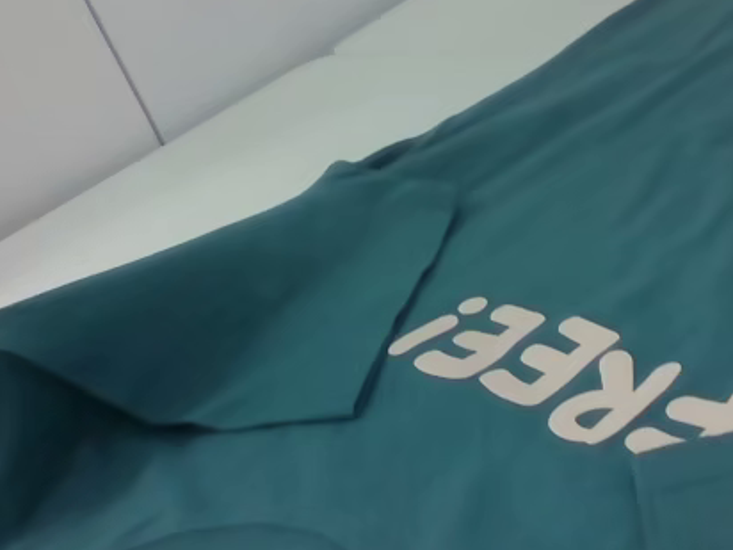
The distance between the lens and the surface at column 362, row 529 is 0.380 meters.
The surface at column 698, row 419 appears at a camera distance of 0.363 meters.
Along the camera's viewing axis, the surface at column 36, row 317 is 0.473 meters out.
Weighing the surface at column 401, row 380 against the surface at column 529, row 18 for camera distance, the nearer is the surface at column 401, row 380.
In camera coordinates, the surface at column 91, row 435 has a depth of 0.478 meters.
